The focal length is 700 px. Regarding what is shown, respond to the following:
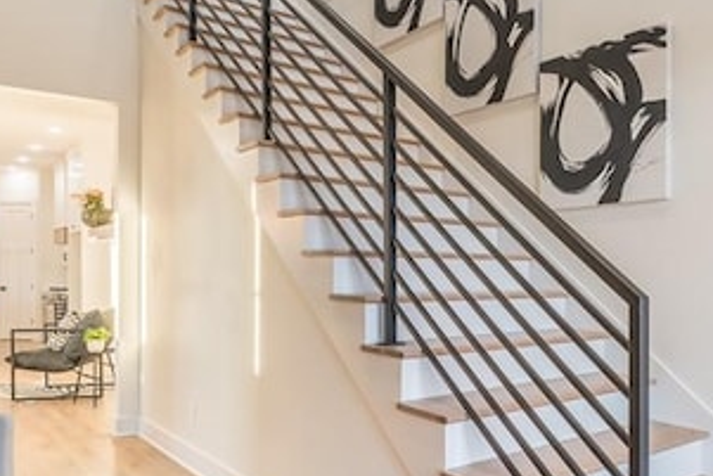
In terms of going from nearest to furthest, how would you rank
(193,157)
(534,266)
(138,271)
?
(534,266) → (193,157) → (138,271)

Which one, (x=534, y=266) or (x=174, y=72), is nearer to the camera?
(x=534, y=266)

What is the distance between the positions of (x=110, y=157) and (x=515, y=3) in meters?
5.52

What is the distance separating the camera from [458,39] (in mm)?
3776

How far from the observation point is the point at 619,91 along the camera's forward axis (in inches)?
113

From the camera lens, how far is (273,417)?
10.3 feet

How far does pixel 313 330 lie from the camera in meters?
2.84

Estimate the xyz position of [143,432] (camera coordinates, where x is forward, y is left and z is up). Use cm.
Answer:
(473, 140, -130)

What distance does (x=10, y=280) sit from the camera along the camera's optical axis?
11.4 m

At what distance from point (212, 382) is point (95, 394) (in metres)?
3.09

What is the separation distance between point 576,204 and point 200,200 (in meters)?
2.06

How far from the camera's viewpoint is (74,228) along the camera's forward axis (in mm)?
9882

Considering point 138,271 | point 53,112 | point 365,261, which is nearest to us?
point 365,261

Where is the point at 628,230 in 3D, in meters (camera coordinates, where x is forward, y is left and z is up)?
(2.84, -1.14, 0.03)

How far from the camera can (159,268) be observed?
14.9ft

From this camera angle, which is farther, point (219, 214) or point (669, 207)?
point (219, 214)

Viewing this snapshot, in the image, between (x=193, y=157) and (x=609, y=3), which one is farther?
(x=193, y=157)

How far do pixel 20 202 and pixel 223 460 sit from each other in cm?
920

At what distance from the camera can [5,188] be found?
11.6 meters

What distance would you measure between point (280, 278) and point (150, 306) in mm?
1917

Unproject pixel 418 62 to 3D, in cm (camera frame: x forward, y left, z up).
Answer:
(411, -37, 100)

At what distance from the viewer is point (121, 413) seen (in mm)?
4813

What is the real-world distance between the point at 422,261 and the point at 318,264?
1.95 feet
